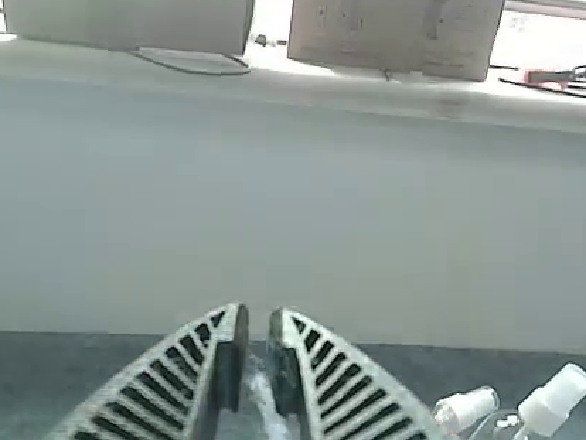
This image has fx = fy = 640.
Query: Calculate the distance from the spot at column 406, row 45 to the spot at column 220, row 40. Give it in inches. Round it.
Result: About 7 in.
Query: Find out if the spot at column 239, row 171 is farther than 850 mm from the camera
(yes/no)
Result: No
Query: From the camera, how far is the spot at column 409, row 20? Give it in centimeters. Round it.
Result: About 54 cm.
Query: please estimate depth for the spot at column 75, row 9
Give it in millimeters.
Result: It's 471 mm away.
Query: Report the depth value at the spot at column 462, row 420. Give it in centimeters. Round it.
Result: Maybe 42 cm.
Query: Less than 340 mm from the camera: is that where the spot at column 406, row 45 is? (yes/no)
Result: No
